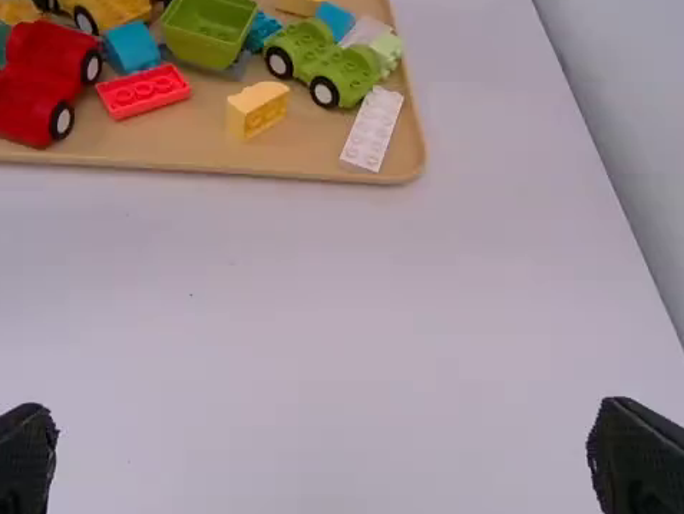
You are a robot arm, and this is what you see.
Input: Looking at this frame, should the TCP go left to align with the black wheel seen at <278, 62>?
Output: Yes.
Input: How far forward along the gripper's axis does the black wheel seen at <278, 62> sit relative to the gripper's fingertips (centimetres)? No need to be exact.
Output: Around 42 cm.
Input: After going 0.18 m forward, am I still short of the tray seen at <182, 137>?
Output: Yes.
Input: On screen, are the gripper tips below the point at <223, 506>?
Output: No.
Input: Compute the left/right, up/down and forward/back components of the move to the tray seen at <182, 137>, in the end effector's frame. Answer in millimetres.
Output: 108 mm left, 52 mm down, 342 mm forward.
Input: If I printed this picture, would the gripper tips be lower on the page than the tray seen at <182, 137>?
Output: Yes.
